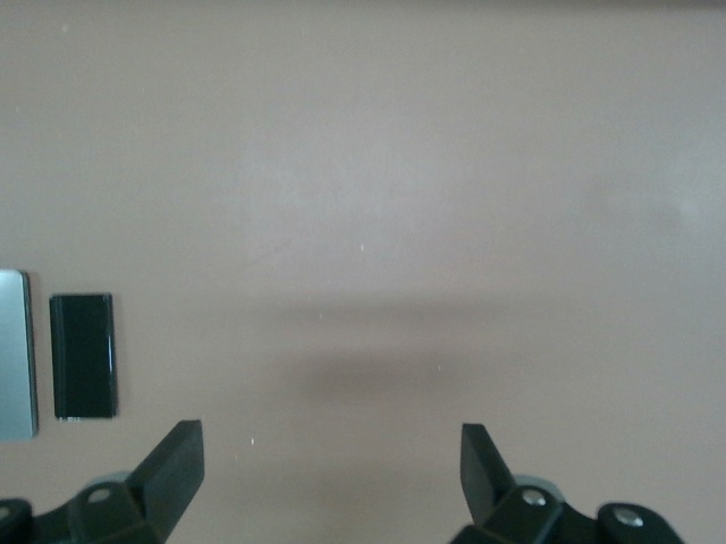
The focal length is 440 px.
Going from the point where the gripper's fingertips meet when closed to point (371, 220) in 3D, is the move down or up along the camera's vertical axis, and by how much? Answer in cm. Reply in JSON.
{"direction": "up", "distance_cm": 12.6}

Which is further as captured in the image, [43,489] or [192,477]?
[43,489]

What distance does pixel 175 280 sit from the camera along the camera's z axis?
0.541 m

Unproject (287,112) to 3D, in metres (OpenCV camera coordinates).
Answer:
(-0.095, -0.195, 0.530)

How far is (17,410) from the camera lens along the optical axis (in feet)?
1.765

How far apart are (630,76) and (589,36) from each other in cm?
7.1

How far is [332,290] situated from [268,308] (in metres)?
0.084

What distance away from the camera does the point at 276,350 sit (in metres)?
0.552

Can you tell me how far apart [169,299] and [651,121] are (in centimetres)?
64.1

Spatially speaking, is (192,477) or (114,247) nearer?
(192,477)

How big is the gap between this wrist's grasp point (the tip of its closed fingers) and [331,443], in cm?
43.1

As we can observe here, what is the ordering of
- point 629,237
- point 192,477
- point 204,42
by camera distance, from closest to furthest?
point 192,477, point 204,42, point 629,237

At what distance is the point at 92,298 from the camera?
532 mm

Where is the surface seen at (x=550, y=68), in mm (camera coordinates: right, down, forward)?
(227, -253, 535)

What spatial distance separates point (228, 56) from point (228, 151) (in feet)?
0.370

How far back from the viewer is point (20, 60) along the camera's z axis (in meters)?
0.515

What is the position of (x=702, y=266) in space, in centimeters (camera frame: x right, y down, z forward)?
(43.4, -0.9, 56.0)

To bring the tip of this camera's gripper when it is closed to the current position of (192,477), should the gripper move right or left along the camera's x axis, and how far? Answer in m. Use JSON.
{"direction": "left", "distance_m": 0.046}

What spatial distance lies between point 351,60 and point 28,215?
0.435 metres

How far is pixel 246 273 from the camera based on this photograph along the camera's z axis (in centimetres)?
54.3

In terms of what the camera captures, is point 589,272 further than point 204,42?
Yes

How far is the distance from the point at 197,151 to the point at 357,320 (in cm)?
28.4

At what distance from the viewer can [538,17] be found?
530 mm

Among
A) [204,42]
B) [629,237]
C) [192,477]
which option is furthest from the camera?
[629,237]

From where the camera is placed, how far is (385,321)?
553 millimetres

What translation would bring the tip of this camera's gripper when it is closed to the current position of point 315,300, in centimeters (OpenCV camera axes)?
(-5.1, -2.6, 38.5)

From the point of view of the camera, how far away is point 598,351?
565 mm
